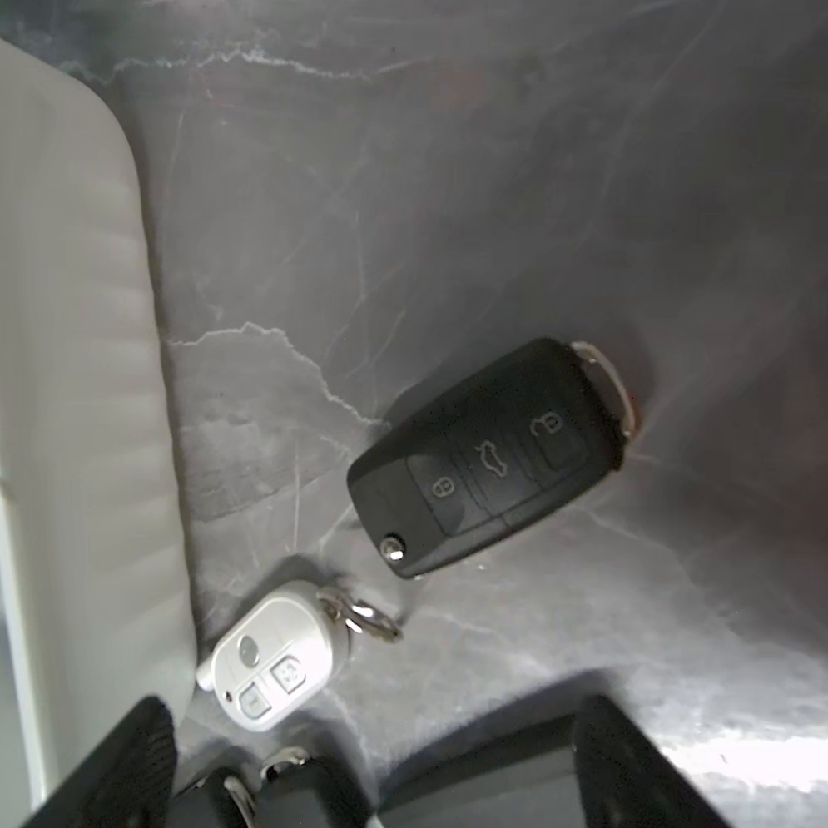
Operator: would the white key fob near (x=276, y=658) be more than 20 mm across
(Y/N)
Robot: Y
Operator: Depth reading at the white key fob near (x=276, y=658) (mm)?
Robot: The distance from the camera to the white key fob near (x=276, y=658) is 165 mm.
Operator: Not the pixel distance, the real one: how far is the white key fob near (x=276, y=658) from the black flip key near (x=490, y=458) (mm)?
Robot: The 3D distance between the white key fob near (x=276, y=658) and the black flip key near (x=490, y=458) comes to 89 mm.
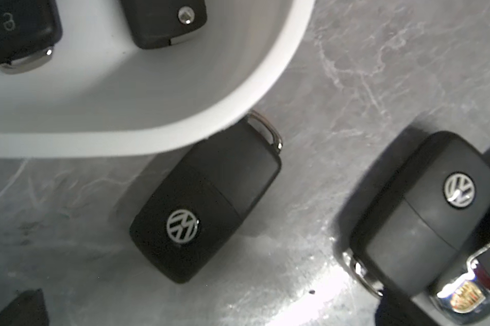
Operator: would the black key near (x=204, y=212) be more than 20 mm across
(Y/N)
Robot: Y
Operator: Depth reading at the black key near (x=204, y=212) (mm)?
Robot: The distance from the camera to the black key near (x=204, y=212) is 134 mm.
